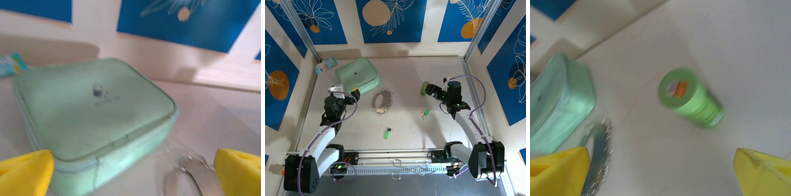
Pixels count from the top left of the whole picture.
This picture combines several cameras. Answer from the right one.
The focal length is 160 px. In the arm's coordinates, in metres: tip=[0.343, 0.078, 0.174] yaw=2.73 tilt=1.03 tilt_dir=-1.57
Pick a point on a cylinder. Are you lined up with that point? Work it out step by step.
Cylinder: pixel (691, 100)
Going straight down, the gripper lands at: (726, 165)
Error right in the picture ≈ -0.002 m
Error up in the picture ≈ 0.057 m
Picture right, in the arm's axes = (cos(yaw), sin(yaw)) = (cos(2.73), sin(2.73)) = (-0.916, 0.400)
Picture up, in the arm's axes = (-sin(yaw), cos(yaw)) = (-0.400, -0.916)
Move = error right × picture right + error up × picture up = -0.002 × (-0.916, 0.400) + 0.057 × (-0.400, -0.916) = (-0.021, -0.053) m
New position = tip + move = (0.343, 0.078) + (-0.021, -0.053) = (0.322, 0.025) m
Distance to move = √((-0.021)² + (-0.053)²) = 0.057 m
Lined up (within 0.02 m)? 0.057 ≥ 0.02, so no
